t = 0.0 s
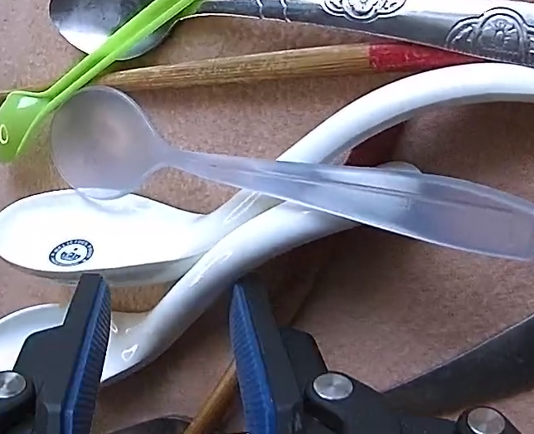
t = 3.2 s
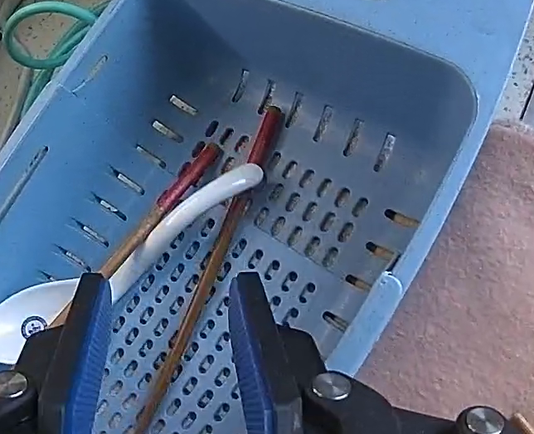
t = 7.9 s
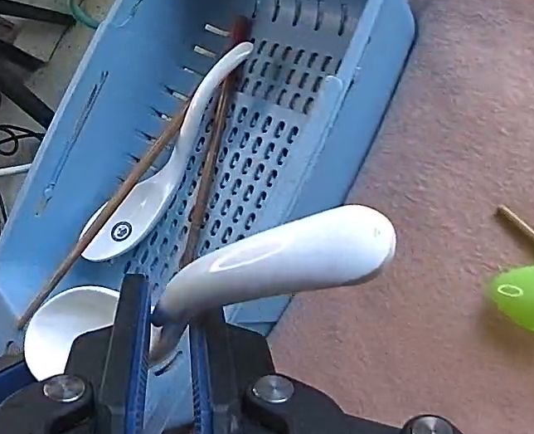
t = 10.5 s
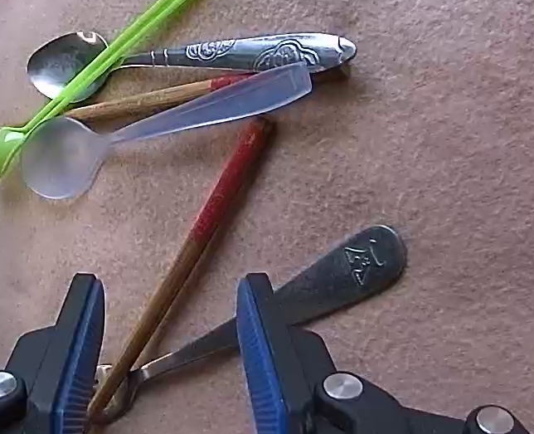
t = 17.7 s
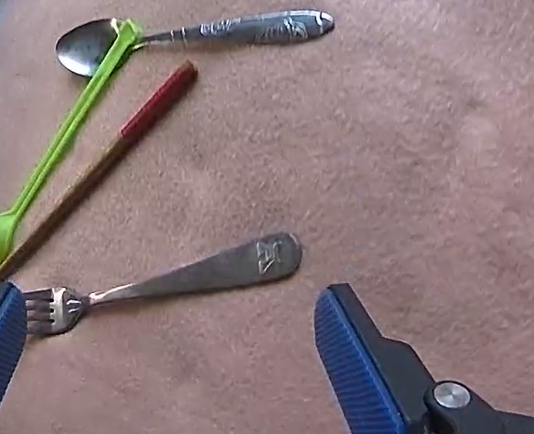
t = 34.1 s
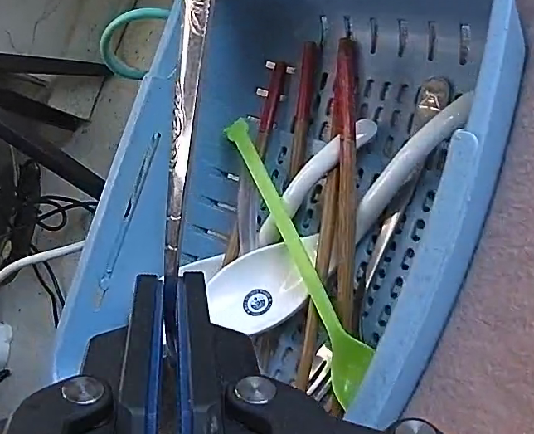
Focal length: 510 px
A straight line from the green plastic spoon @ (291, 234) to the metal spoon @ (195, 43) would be 15.0 cm long.
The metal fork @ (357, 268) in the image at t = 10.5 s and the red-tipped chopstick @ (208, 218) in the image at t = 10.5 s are 5.3 cm apart.
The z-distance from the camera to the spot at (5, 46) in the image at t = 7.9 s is 41.8 cm.
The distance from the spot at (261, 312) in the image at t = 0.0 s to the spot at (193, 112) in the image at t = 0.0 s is 6.3 cm.
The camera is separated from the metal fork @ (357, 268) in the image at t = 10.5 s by 14.2 cm.
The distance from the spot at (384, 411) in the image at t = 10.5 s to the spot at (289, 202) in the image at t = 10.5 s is 8.7 cm.
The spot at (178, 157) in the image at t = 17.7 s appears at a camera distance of 21.9 cm.
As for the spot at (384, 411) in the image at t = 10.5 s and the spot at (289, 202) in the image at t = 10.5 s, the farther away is the spot at (289, 202) in the image at t = 10.5 s.
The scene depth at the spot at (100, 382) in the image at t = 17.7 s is 22.3 cm.
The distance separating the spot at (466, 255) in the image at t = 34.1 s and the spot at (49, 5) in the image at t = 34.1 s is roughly 39.3 cm.
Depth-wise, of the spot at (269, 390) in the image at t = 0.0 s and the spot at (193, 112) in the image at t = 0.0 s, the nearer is the spot at (269, 390) in the image at t = 0.0 s.
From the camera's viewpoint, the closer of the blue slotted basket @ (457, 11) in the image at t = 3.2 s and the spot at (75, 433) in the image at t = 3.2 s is the spot at (75, 433) in the image at t = 3.2 s.
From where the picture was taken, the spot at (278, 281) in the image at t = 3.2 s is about 24.2 cm away.
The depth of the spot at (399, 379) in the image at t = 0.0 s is 11.6 cm.
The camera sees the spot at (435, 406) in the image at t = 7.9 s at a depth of 19.6 cm.
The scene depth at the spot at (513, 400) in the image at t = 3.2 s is 17.8 cm.
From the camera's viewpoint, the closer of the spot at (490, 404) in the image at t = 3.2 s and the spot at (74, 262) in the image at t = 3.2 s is the spot at (490, 404) in the image at t = 3.2 s.
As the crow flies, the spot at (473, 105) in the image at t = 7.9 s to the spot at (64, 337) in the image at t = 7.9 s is 19.9 cm.
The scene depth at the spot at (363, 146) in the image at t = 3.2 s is 24.9 cm.
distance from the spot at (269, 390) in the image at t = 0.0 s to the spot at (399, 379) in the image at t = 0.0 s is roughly 4.6 cm
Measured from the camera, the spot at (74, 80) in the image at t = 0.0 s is 15.8 cm away.
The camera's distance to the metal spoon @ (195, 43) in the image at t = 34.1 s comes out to 10.4 cm.
